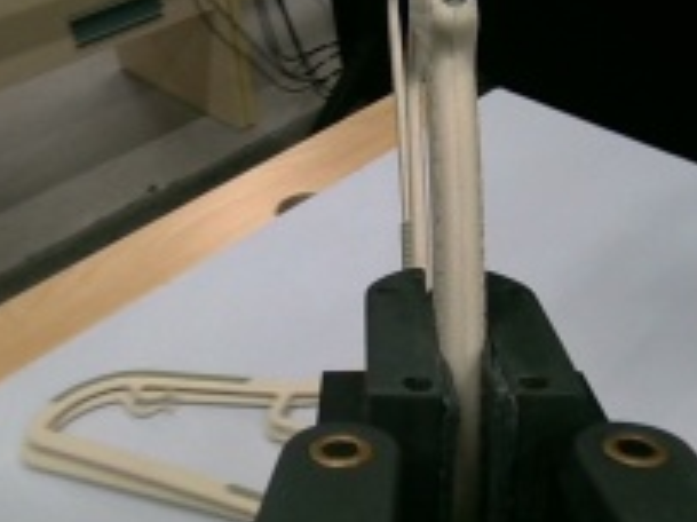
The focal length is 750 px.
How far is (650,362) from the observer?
463 millimetres

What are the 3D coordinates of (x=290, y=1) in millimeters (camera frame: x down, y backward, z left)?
(-692, -2018, 154)

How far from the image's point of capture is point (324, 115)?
1691mm

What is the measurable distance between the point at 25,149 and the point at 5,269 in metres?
0.482

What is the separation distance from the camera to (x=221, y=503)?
1.299 feet

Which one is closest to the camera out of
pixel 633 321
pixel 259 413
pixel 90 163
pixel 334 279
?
pixel 259 413

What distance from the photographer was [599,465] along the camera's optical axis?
0.067 meters

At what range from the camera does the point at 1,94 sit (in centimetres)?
214.8

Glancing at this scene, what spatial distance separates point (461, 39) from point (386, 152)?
586mm

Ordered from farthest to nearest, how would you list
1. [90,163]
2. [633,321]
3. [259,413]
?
[90,163]
[633,321]
[259,413]

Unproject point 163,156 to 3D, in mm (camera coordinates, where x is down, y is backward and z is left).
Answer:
(-256, -1849, 453)

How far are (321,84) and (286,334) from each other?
1622mm

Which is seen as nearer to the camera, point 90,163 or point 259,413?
point 259,413

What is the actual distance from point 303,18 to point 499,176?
1.537m

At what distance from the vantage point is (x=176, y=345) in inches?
19.63

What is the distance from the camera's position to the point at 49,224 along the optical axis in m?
1.661

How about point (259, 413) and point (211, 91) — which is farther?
point (211, 91)

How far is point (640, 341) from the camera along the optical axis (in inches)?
18.79

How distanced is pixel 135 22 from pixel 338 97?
45.7 centimetres

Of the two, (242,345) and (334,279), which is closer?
(242,345)

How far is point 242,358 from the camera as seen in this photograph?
485 mm

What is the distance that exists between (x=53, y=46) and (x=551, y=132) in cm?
117.5

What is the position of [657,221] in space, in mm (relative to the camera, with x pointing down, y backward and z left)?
(-30, -570, -239)
